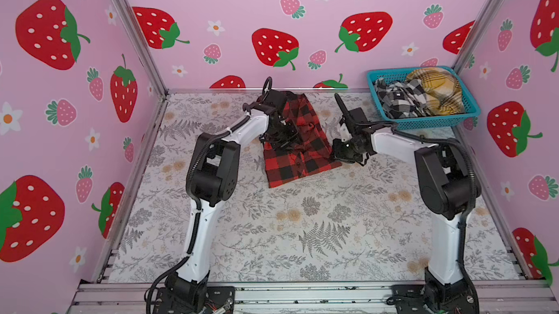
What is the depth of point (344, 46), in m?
1.118
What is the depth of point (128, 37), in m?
1.022
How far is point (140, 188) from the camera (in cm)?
96.5
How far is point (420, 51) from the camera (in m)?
1.136
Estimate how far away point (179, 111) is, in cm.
116.7
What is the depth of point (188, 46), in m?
1.108
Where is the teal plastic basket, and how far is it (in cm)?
(427, 97), 110.4 cm
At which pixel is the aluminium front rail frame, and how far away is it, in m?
(103, 312), 0.740 m
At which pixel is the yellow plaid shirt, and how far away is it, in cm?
(443, 94), 109.2 cm
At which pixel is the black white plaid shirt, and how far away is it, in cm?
(406, 99), 107.7 cm
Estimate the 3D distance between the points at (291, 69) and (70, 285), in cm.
95.8
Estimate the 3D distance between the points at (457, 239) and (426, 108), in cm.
60.4
